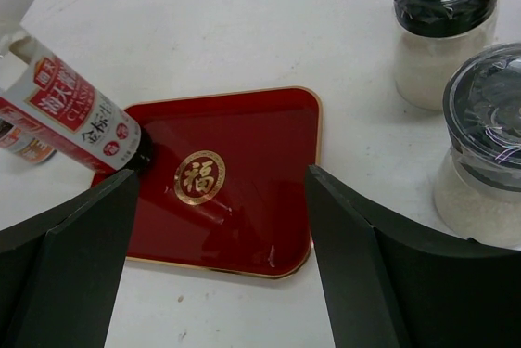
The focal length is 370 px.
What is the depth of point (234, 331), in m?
0.272
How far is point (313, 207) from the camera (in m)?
0.133
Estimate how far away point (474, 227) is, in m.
0.220
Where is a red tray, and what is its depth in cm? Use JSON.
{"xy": [240, 218], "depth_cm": 31.2}
